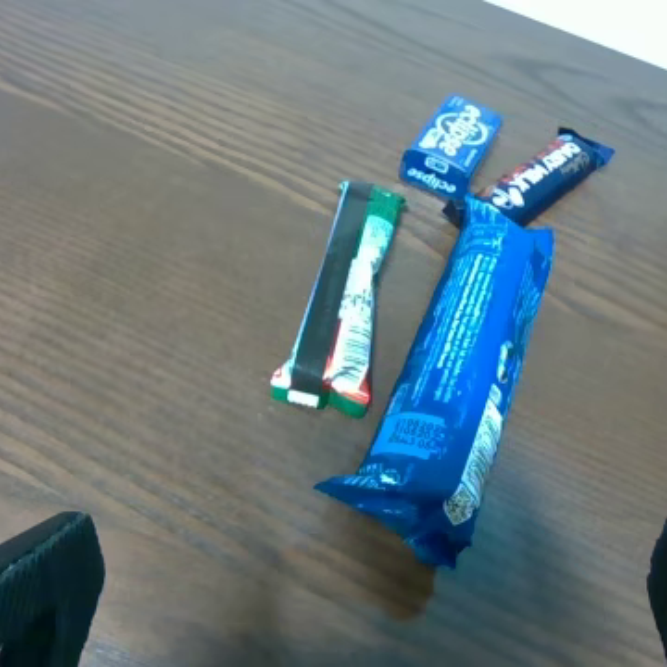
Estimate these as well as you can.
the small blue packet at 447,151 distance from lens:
338 mm
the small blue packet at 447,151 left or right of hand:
Right
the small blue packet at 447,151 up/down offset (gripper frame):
16 mm up
